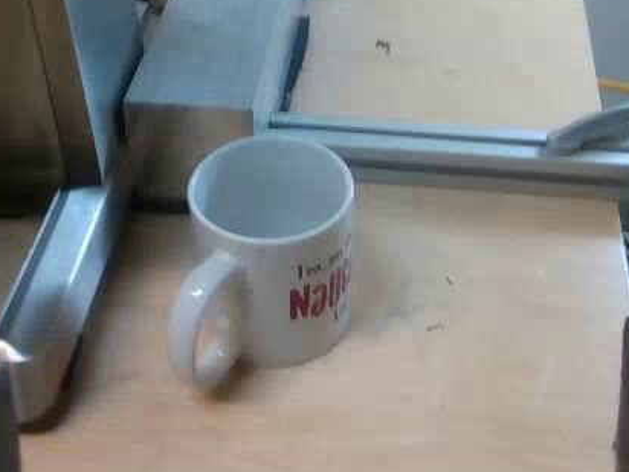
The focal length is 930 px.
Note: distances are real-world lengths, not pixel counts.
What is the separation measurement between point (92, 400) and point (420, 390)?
167 mm

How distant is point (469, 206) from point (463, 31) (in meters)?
0.22

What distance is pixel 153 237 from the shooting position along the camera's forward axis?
563 millimetres

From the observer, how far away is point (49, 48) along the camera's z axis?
462mm

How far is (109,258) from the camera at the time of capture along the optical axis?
1.804 feet

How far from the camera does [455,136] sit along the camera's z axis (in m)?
0.59

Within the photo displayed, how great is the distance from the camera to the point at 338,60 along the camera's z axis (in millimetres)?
715

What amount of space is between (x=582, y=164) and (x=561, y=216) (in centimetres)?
3.4

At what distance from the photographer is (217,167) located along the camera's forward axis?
471 mm

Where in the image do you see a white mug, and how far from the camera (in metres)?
(270, 261), 0.432 metres

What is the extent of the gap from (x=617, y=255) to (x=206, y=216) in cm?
24.9

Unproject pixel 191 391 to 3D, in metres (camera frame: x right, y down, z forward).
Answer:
(-0.063, 0.080, 0.479)

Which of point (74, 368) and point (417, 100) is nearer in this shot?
point (74, 368)

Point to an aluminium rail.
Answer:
(461,155)

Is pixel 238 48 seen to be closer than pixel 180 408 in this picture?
No

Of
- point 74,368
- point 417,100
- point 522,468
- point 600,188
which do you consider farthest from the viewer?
point 417,100

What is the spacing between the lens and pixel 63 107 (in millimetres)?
486

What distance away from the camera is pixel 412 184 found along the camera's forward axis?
598mm

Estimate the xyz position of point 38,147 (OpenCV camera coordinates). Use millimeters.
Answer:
(-150, -48, 505)
